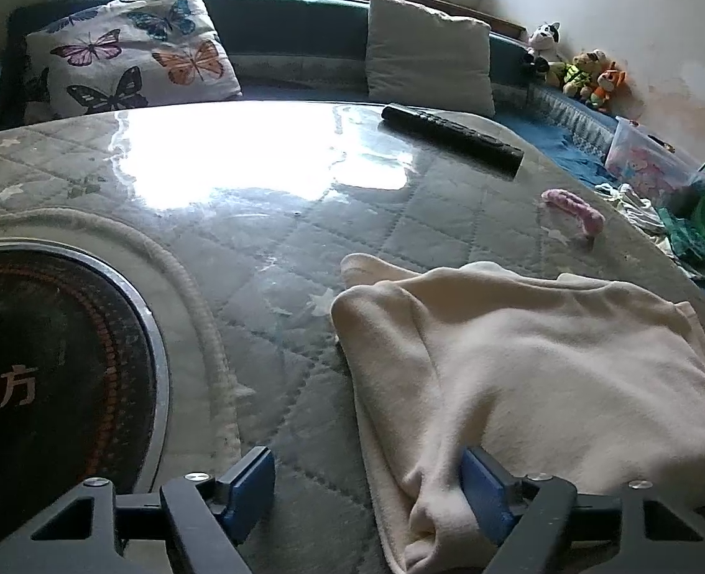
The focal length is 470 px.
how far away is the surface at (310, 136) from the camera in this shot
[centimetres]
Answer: 42.8 centimetres, roughly.
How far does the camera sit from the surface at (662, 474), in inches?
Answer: About 6.4 inches.
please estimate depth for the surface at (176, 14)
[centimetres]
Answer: Somewhere near 124.7 centimetres.
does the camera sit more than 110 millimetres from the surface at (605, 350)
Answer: Yes
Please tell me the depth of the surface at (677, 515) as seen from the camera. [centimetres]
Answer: Approximately 6.7 centimetres.
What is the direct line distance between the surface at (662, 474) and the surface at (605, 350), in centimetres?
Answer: Around 8.5 centimetres, point to point.
